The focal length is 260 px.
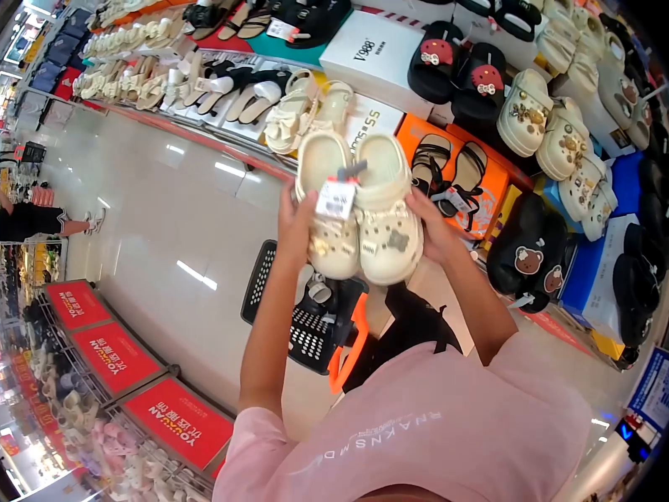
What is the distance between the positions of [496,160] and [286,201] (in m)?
0.577

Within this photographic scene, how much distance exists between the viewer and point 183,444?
1061 mm

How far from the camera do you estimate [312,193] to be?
35.5cm

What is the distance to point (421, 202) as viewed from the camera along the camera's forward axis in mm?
364

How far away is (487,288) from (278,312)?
34.4 centimetres

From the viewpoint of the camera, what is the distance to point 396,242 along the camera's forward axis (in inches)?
14.09

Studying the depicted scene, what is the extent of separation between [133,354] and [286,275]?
6.612 feet

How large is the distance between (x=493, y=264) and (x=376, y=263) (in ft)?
1.251

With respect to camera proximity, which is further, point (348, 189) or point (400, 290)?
point (400, 290)

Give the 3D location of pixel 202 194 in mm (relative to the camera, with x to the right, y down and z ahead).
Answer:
(-1033, -449, 1800)

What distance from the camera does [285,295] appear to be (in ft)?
1.266

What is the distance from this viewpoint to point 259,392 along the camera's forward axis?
0.362 meters

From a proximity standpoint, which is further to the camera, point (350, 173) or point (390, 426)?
point (350, 173)

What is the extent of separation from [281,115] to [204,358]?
1878 mm

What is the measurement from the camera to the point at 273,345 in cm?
38.3

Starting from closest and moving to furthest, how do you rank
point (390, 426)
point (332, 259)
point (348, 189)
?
1. point (390, 426)
2. point (348, 189)
3. point (332, 259)

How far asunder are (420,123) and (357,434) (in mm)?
683

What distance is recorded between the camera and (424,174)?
0.604 meters

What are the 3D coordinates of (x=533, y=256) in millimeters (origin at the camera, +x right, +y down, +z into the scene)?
(459, 12, 458)

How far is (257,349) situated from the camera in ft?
1.237

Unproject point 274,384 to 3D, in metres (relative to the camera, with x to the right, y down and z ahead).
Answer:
(-0.095, 0.221, 0.377)

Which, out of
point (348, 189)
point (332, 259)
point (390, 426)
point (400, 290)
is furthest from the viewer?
point (400, 290)

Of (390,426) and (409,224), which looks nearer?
(390,426)
